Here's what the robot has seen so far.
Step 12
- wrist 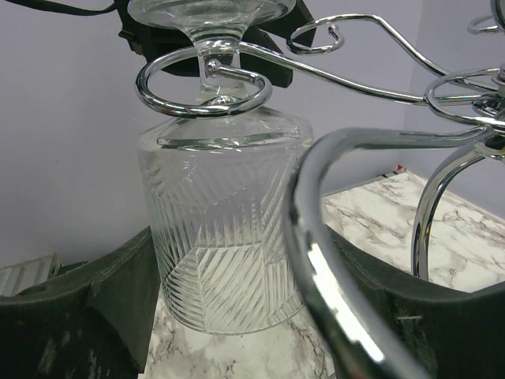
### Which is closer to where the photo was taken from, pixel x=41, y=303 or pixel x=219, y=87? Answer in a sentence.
Comparing how far pixel x=41, y=303 and pixel x=219, y=87 are from the camera, the nearer is pixel x=41, y=303.

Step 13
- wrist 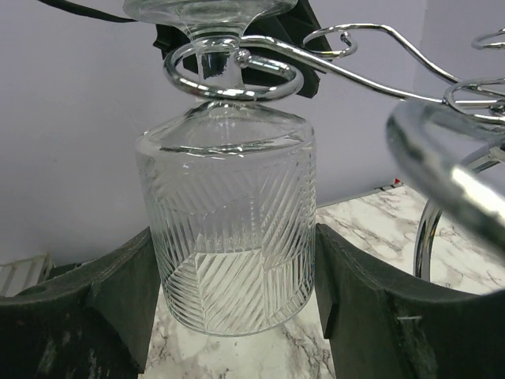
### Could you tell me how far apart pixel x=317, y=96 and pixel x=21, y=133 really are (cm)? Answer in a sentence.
The straight-line distance between pixel x=317, y=96 and pixel x=21, y=133 is 47.9 cm.

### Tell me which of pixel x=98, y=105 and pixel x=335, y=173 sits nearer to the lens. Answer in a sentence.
For pixel x=98, y=105 versus pixel x=335, y=173, closer to the camera is pixel x=98, y=105.

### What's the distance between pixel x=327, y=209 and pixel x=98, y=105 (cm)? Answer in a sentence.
Taking depth into account, pixel x=327, y=209 and pixel x=98, y=105 are 44.1 cm apart.

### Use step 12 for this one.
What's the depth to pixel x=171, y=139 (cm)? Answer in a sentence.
The distance from the camera to pixel x=171, y=139 is 9.4 cm.

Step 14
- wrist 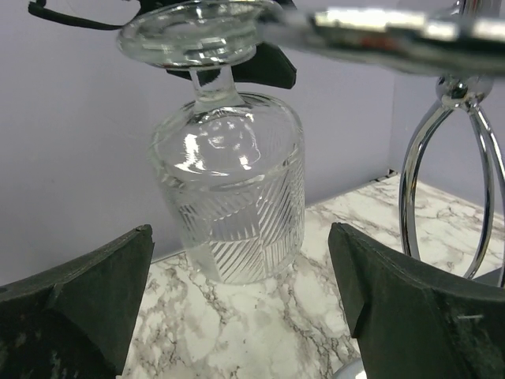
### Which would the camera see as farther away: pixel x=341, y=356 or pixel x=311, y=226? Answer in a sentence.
When pixel x=341, y=356 and pixel x=311, y=226 are compared by camera distance, the farther is pixel x=311, y=226.

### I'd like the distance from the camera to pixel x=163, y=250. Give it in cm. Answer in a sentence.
The camera sees pixel x=163, y=250 at a depth of 59.9 cm.

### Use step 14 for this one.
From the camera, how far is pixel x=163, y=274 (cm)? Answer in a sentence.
In camera coordinates, pixel x=163, y=274 has a depth of 51.1 cm.

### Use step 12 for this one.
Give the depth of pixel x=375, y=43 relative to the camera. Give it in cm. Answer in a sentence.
Pixel x=375, y=43 sits 56.9 cm from the camera.

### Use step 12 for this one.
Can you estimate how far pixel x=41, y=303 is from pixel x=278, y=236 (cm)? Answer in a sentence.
From pixel x=278, y=236 to pixel x=41, y=303 it is 6.5 cm.

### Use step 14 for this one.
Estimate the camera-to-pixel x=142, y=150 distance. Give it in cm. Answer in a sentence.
The distance from the camera to pixel x=142, y=150 is 51.3 cm.

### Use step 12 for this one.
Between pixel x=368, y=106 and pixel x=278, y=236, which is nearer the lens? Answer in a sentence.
Checking pixel x=278, y=236 against pixel x=368, y=106, the one with less depth is pixel x=278, y=236.

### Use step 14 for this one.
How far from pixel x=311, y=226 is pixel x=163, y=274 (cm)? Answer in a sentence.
The estimated distance from pixel x=311, y=226 to pixel x=163, y=274 is 27.1 cm.

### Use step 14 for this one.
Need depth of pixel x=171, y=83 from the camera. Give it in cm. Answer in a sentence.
In camera coordinates, pixel x=171, y=83 has a depth of 49.0 cm.

